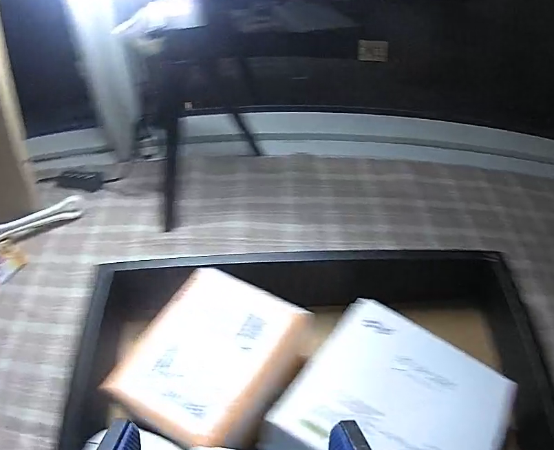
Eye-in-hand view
### Could you work out the distance between the tan box at (x=205, y=354) and the spot at pixel (x=100, y=319) in inches? Round it.
3

### The white box at (x=398, y=404) from the dark open container at (x=93, y=341), distance in inches? Round it.
8

### How far off is the spot at pixel (x=188, y=393) from the spot at pixel (x=48, y=37) in inches? Round it.
17

### Order the dark open container at (x=93, y=341) and the white box at (x=398, y=404) by distance to the camera: which is closest?
white box

### Depth reading at the tan box at (x=205, y=354) in inches? Round it.
9

### Distance of the spot at pixel (x=160, y=181) relative to the spot at pixel (x=508, y=13) in inches? Round it.
18

